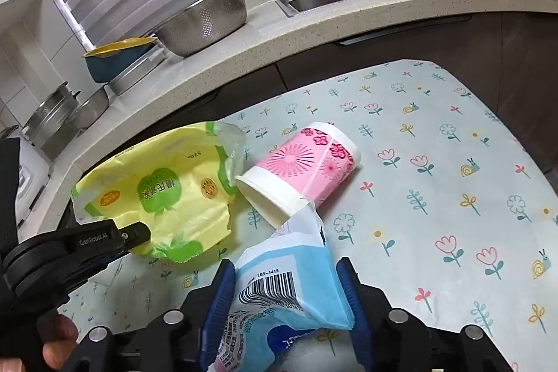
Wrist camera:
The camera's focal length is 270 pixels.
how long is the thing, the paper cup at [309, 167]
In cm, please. I make the paper cup at [309, 167] about 9.4 centimeters.
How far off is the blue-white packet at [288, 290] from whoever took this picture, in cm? I'd say 10.3 centimeters.
